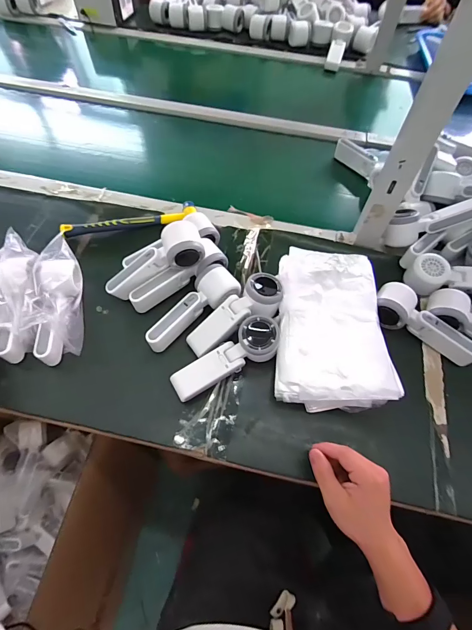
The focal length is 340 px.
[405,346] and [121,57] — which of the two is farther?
[121,57]

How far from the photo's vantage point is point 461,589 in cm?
56.5

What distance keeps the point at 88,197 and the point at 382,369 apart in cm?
61.8

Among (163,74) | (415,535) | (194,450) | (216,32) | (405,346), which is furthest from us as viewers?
(163,74)

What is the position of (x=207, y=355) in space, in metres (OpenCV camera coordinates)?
(-0.040, 0.059, 0.483)

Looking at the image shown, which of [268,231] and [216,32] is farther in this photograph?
[216,32]

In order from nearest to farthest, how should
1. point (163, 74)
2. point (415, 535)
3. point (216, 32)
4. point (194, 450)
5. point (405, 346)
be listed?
point (194, 450) → point (405, 346) → point (415, 535) → point (216, 32) → point (163, 74)

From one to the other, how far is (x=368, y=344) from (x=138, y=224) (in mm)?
446

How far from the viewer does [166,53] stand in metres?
1.650

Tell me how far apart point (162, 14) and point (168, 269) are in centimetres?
97.4

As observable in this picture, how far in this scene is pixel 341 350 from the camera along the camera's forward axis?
1.556ft

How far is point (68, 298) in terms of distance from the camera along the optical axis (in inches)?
20.64

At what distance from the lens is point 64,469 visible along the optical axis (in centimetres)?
74.2

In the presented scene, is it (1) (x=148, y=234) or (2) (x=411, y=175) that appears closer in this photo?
(2) (x=411, y=175)

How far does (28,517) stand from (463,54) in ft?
3.440

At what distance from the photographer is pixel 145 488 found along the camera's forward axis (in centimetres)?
101.5

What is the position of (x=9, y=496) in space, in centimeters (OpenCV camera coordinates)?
(-47.7, 38.1, 70.8)

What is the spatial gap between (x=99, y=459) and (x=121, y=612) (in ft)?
2.072

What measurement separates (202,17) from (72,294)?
996mm

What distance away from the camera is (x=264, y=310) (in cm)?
49.7

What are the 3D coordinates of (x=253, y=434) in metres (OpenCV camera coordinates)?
(0.023, 0.163, 0.461)

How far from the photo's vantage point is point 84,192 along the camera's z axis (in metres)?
0.671

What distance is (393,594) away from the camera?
1.170 ft
